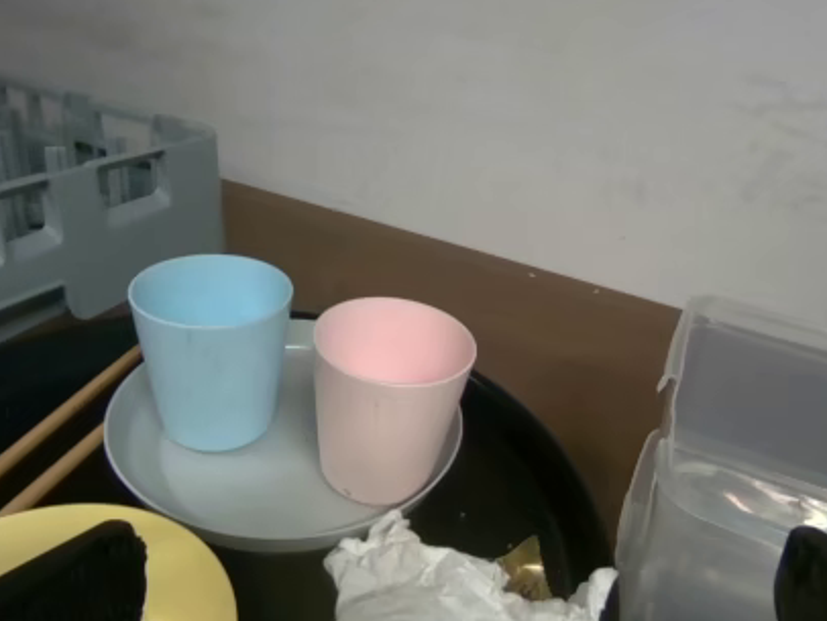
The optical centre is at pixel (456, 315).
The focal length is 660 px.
Suppose the camera sits at the origin with axes x right, y down, z forward. Where, in millimetres, is the blue cup? [-131, -9, 353]
